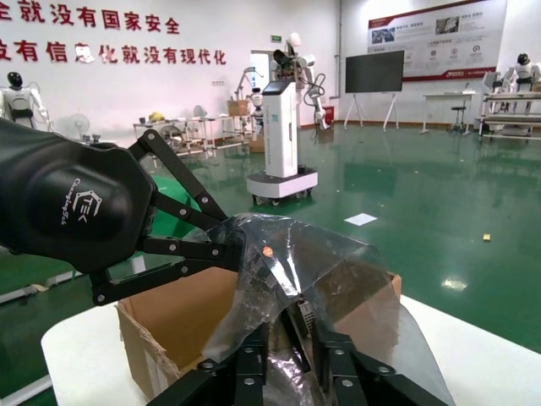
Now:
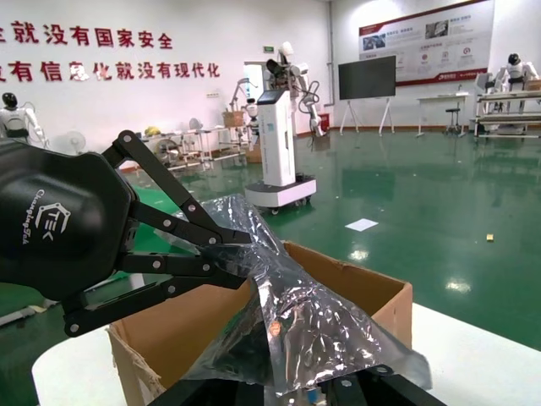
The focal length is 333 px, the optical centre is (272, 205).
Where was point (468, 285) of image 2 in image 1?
[462, 283]
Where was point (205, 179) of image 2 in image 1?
[208, 167]
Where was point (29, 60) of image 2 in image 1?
[34, 39]
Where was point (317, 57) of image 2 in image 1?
[325, 48]
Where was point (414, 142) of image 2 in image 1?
[418, 139]
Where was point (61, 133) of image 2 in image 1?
[65, 115]
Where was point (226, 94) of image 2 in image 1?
[231, 82]
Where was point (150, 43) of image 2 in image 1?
[156, 27]
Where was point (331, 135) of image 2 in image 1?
[335, 129]
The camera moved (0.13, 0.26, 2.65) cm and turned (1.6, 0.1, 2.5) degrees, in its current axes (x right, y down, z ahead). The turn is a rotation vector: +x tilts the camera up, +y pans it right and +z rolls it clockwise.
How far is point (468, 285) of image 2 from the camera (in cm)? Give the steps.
In image 1: (462, 283)
Lens distortion: small
Without the rotation = (462, 283) rotated by (-1.6, -0.1, -2.5) degrees = (466, 284)
Shift in x = 466 - 468 = -2 px, too small to triangulate
Depth ≈ 181.2 cm
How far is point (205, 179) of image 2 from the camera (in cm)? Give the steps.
In image 1: (208, 167)
Lens distortion: small
Without the rotation = (208, 167) rotated by (-1.6, -0.1, -2.5) degrees = (206, 179)
Shift in x = 206 - 205 = 1 px, too small to triangulate
Depth ≈ 445.6 cm
